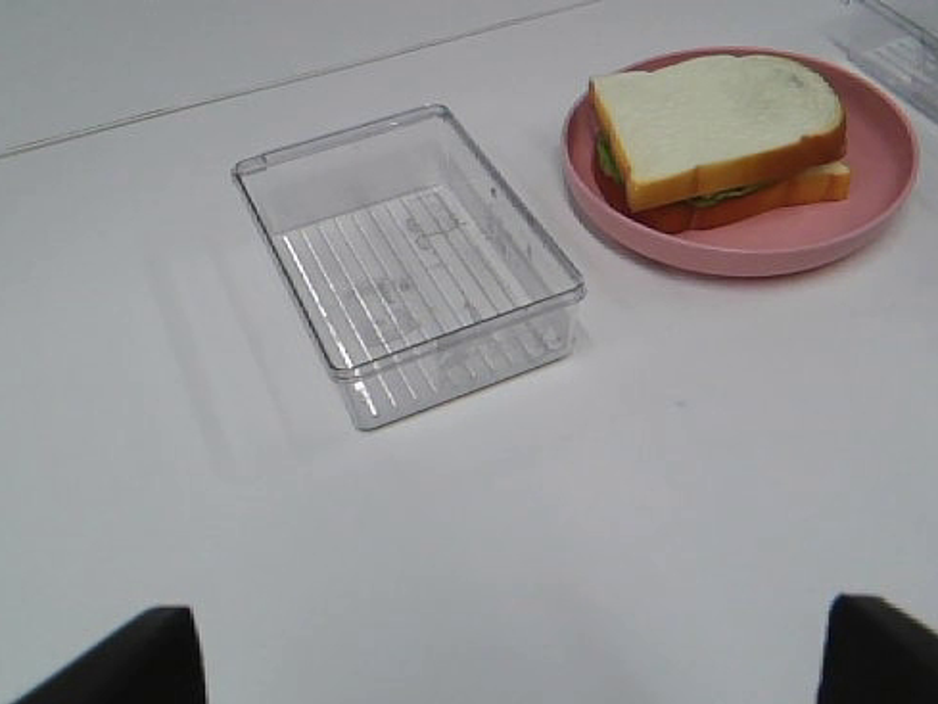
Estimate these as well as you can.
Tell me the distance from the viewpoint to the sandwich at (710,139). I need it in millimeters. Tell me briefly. The sandwich at (710,139) has a depth from the camera of 533 millimeters.
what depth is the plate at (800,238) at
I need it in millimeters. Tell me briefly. Seen from the camera, the plate at (800,238) lies at a depth of 548 millimeters.
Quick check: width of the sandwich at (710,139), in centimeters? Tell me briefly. The span of the sandwich at (710,139) from edge to edge is 14.2 centimeters.
